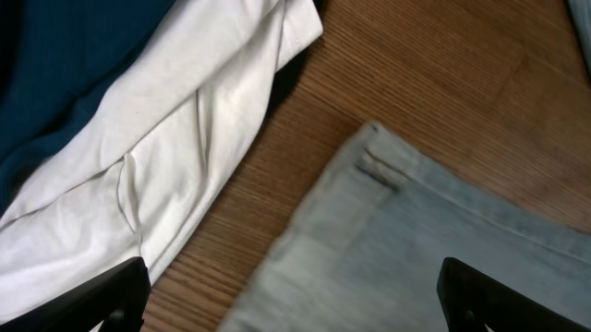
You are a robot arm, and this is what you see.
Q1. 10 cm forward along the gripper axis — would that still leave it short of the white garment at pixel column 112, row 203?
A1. No

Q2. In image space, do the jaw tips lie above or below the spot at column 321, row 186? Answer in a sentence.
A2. In the photo, the jaw tips are below the spot at column 321, row 186.

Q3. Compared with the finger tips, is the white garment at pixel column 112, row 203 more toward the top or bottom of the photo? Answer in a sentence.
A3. The white garment at pixel column 112, row 203 is nearer the top of the photo than the finger tips.

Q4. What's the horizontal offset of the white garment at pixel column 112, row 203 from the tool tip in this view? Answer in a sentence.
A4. The left/right displacement of the white garment at pixel column 112, row 203 relative to the tool tip is 9.0 cm to the left.

